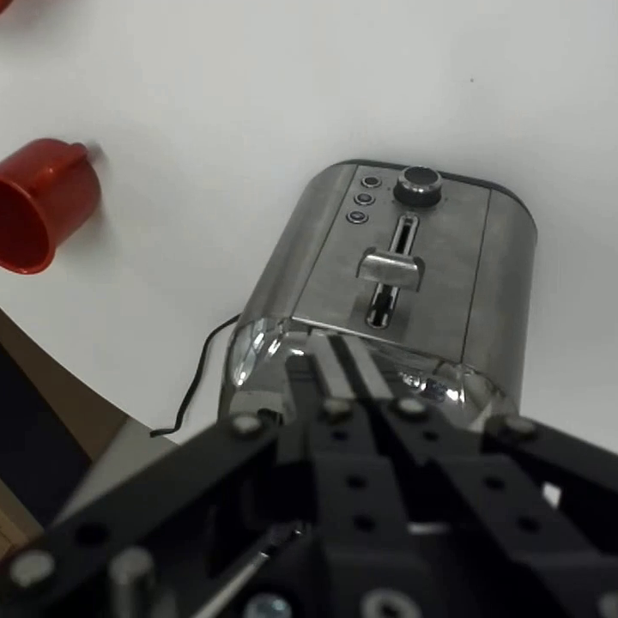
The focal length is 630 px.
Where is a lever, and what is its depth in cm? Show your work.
Position in the image: (390, 270)
Edge pixels: (360, 262), (422, 275)
Size in pixels = √((422 − 360)² + (275 − 262)²) = 63 px
True size ≈ 3.0 cm
Distance = focal length × true size / size in pixels = 630 × 3.0 / 63 = 30.0 cm
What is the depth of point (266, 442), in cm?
11.6
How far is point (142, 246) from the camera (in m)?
0.570
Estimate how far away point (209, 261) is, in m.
0.546
